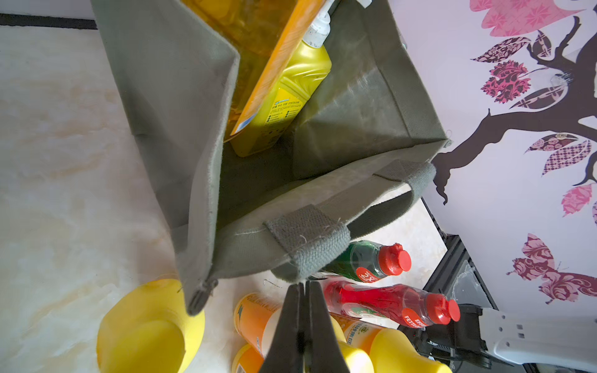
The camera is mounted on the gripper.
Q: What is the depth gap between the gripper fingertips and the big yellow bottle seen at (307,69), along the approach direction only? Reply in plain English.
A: It's 20.3 cm.
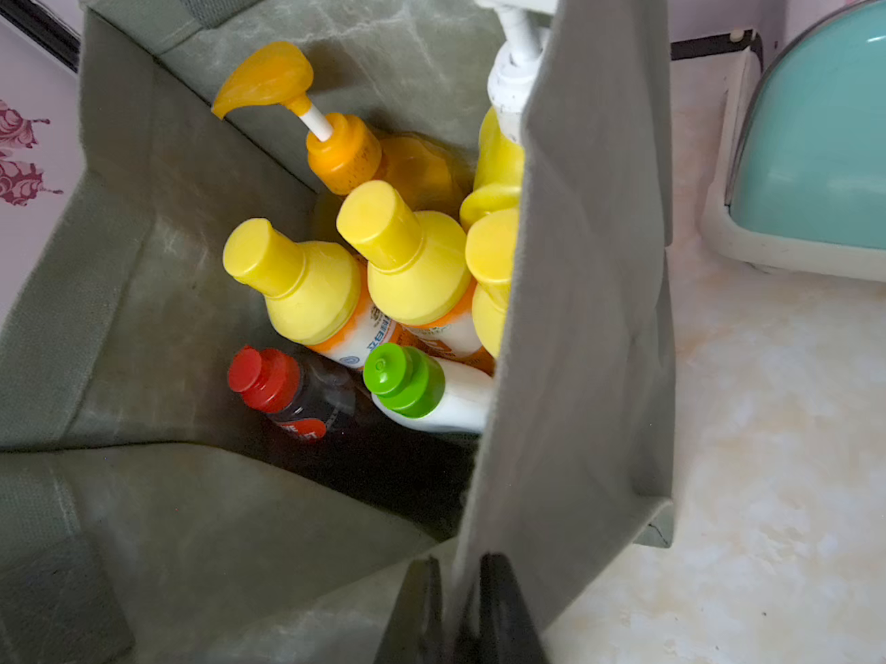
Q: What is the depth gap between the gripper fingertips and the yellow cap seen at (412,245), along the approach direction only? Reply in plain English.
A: It's 13.1 cm.
